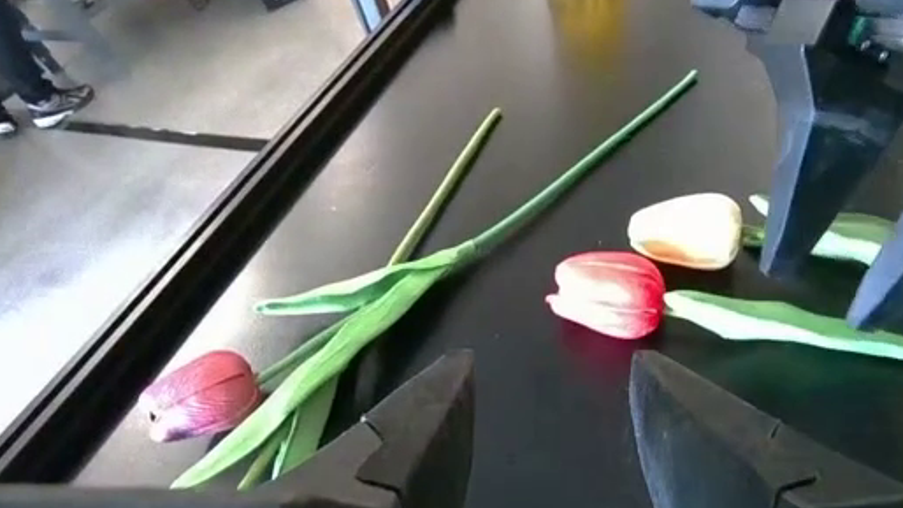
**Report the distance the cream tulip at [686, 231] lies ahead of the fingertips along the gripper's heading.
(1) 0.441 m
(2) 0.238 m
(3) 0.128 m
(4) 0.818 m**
3

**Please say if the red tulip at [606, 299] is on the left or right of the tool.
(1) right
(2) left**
1

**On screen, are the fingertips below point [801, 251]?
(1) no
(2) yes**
2

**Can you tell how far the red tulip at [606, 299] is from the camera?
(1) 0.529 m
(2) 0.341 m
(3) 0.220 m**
3

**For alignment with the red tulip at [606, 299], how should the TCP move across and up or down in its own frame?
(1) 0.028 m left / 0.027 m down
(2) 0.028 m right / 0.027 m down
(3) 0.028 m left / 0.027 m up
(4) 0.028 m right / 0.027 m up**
2

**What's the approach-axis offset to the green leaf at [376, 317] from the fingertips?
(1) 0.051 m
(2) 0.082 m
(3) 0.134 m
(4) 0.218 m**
3

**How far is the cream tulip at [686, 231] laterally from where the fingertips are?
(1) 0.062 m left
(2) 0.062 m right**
2

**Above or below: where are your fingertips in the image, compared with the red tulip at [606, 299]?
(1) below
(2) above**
1

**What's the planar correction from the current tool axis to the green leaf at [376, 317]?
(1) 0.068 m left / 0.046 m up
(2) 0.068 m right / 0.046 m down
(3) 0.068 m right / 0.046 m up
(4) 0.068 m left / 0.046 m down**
4

